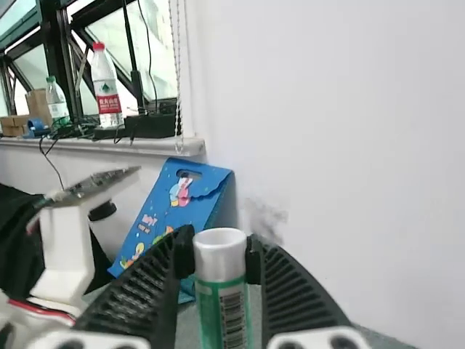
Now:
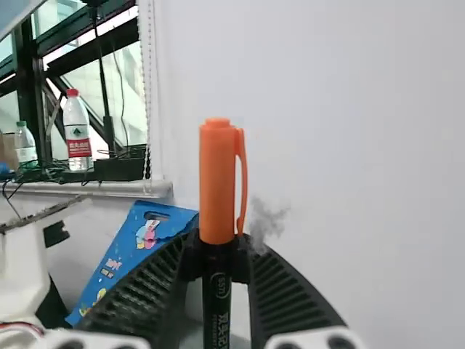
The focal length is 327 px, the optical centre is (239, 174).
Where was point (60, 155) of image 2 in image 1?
[90, 109]
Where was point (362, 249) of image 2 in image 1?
[408, 214]
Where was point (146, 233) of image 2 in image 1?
[179, 190]
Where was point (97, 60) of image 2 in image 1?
[121, 9]
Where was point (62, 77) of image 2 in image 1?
[86, 28]
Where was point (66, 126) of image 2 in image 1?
[95, 82]
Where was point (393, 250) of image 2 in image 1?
[443, 216]
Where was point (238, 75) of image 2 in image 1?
[275, 22]
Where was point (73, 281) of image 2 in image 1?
[111, 232]
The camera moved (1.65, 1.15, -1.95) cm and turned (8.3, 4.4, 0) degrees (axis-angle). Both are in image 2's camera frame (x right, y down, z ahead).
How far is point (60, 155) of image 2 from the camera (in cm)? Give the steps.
In image 1: (90, 109)
Lens distortion: small
Without the rotation = (90, 109) rotated by (-8.3, -4.4, 0) degrees = (62, 156)
Disparity in x = 62 − 60 = 2 px, too small to triangulate
Depth ≈ 140.7 cm
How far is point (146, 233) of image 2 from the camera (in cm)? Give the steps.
In image 1: (179, 190)
Lens distortion: small
Without the rotation = (179, 190) rotated by (-8.3, -4.4, 0) degrees = (151, 239)
Disparity in y = 239 − 233 = 6 px, too small to triangulate
Depth ≈ 69.8 cm
